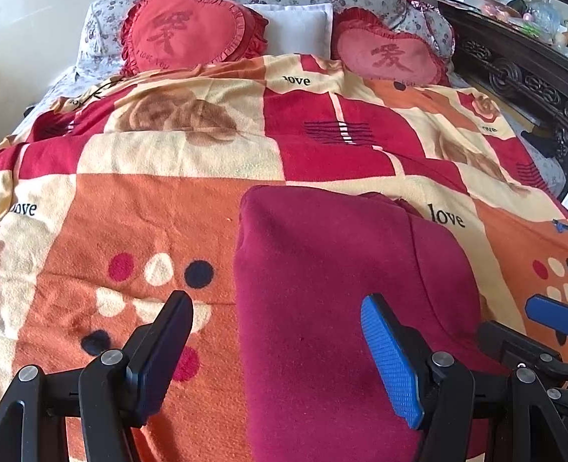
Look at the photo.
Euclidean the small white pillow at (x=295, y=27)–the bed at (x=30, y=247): 80.9 cm
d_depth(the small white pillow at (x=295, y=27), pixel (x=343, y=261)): 49.5 cm
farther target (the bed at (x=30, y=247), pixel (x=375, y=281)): the bed at (x=30, y=247)
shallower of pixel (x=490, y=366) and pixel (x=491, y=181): pixel (x=490, y=366)
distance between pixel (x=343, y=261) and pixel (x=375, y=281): 2.8 cm
